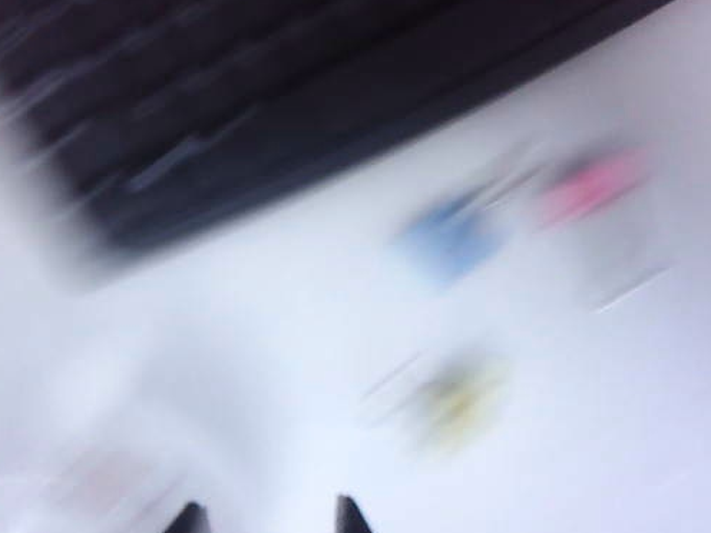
- the point at (506, 496) observed depth: 23.1 cm
- distance from camera to the point at (503, 288): 23.1 cm
- distance from camera to the point at (628, 399): 23.2 cm
- the point at (66, 55) z distance from camera: 19.9 cm
- d(the point at (66, 55), the point at (503, 288)): 16.2 cm
- the point at (194, 381) distance from viewpoint: 22.6 cm
- camera depth of the point at (78, 311): 22.5 cm
- the point at (22, 384) distance from viewpoint: 22.4 cm
